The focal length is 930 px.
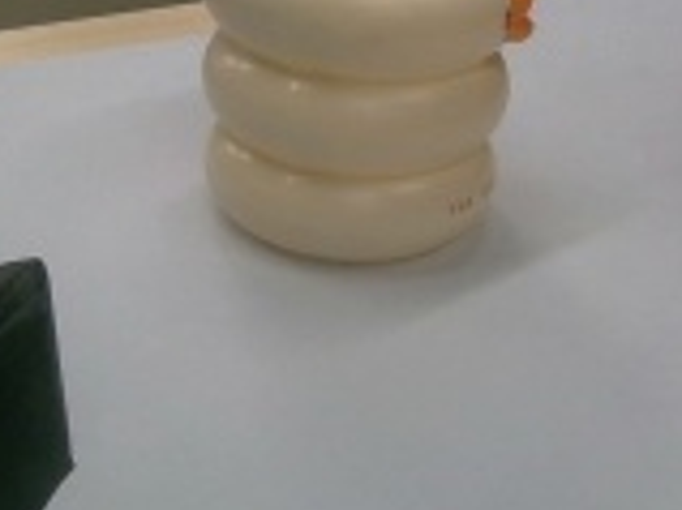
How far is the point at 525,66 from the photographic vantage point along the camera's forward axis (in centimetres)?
47.0

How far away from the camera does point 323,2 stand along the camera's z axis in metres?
0.260

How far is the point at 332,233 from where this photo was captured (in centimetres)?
29.7

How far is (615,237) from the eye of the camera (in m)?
0.335

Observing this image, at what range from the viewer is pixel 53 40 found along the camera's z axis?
51.4cm

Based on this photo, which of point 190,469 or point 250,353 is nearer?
point 190,469

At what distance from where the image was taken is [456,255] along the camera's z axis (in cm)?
31.8

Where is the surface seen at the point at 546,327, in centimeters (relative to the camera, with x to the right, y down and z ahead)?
(6.4, 2.3, 28.7)

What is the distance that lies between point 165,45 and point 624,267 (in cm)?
26.1

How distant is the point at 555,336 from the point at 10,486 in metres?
0.223

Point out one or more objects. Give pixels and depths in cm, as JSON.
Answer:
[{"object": "holder", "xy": [358, 83], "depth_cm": 27.4}]

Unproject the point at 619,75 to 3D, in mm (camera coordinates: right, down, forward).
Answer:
(145, -93, 471)

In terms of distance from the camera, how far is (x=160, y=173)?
355 millimetres

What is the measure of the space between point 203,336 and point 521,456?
0.320 ft

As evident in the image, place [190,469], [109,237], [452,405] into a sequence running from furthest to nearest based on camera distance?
[109,237] → [452,405] → [190,469]

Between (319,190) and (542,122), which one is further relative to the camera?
(542,122)

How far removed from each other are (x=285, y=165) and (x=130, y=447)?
0.102m

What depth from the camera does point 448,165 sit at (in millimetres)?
297
